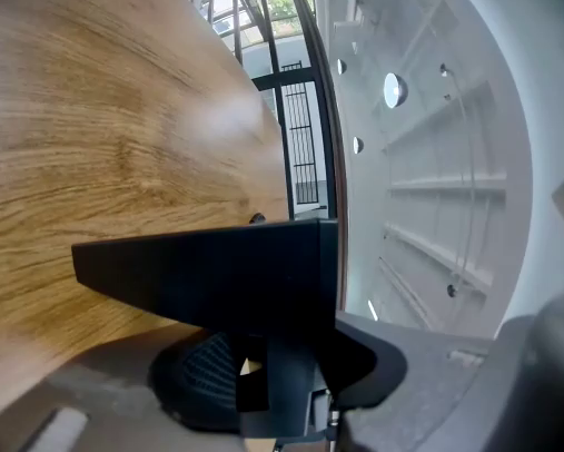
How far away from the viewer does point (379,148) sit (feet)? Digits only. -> 16.6
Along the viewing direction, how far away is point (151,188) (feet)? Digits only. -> 0.3
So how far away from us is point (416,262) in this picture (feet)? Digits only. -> 12.6
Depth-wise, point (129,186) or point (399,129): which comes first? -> point (129,186)
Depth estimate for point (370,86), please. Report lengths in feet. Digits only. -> 13.7
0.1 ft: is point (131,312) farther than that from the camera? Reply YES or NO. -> YES
